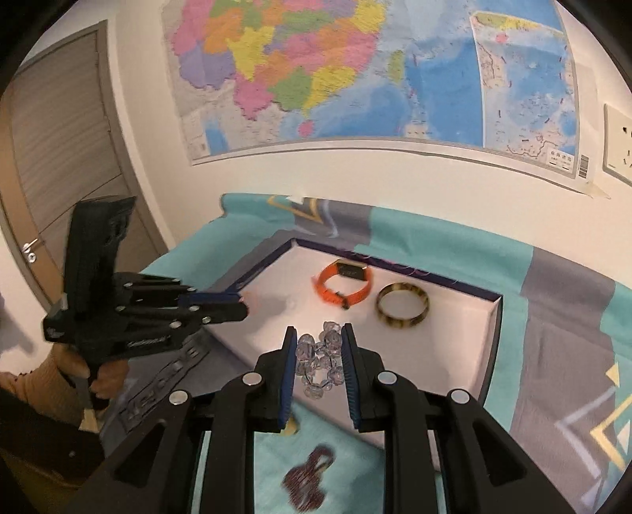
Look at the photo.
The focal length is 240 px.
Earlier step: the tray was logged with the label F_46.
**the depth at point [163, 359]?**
About 25.1 centimeters.

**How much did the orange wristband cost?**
Can't tell from the photo.

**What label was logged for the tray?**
The tray was logged with the label F_46.

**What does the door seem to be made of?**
Wood

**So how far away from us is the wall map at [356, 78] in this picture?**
About 25.3 centimeters.

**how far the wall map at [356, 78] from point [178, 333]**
About 36.2 centimeters.

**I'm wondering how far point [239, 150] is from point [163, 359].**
About 45.8 centimeters.

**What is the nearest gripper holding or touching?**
It is holding a clear beaded bracelet between its jaws.

